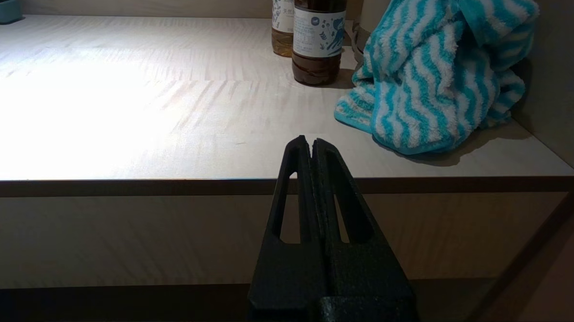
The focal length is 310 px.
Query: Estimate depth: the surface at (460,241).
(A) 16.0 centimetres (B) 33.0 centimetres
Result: B
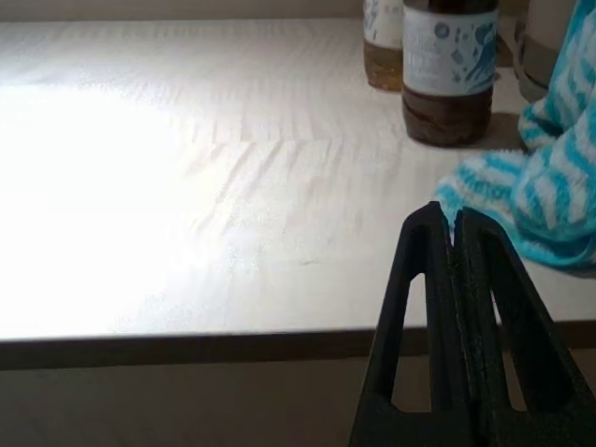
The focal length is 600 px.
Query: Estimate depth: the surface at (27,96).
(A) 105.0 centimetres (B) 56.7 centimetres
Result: B
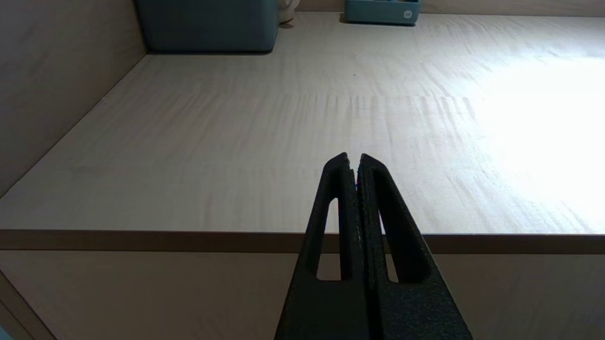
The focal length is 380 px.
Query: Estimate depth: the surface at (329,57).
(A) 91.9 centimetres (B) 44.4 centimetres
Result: B
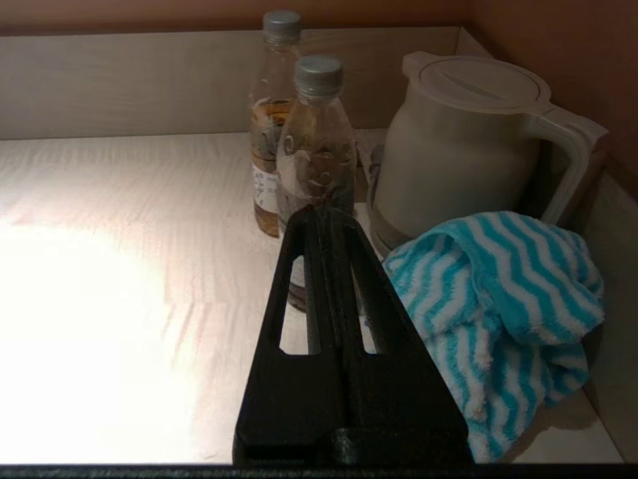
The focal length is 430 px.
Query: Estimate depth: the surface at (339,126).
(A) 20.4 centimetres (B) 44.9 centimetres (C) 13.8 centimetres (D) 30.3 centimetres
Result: D
